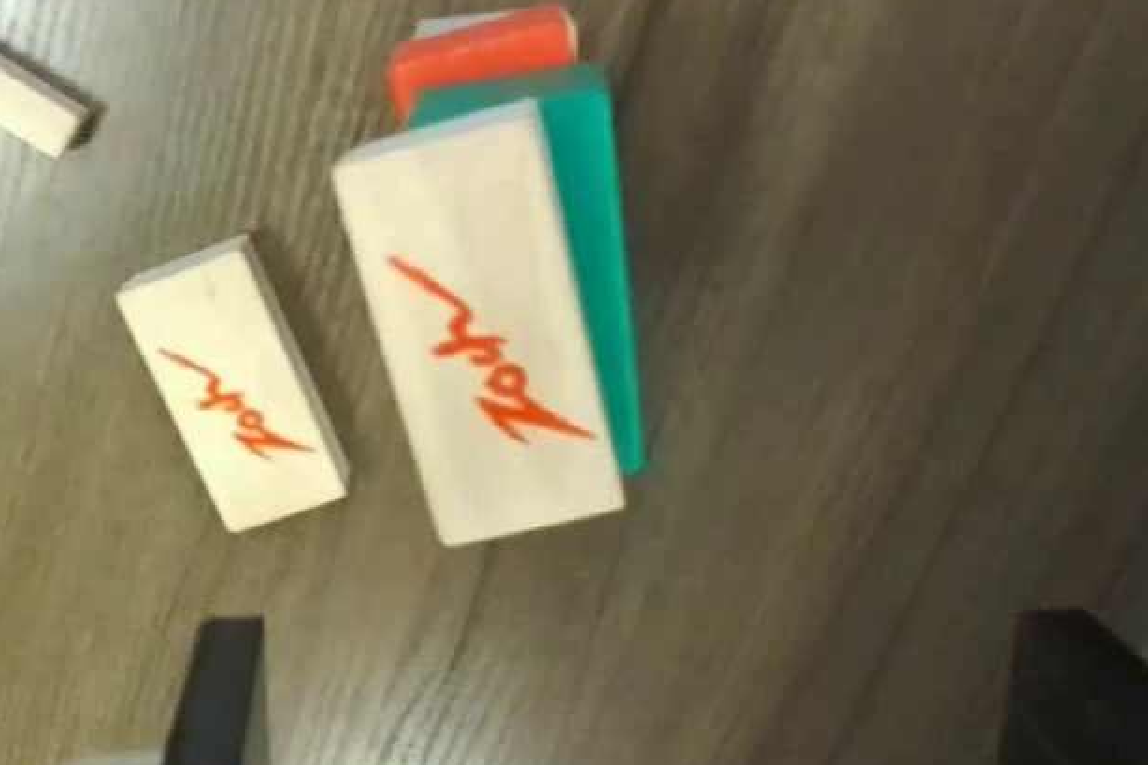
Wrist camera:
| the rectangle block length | 6.2 cm |
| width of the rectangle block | 3.2 cm |
